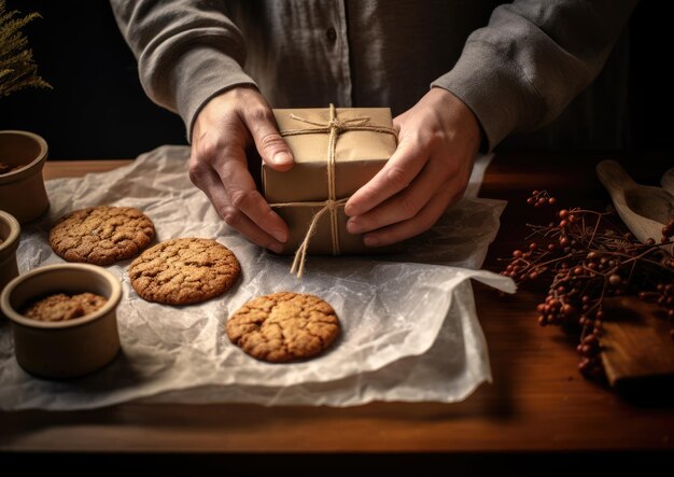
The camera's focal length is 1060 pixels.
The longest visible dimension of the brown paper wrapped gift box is 0.135m.
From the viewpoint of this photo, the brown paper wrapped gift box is 0.907m away.
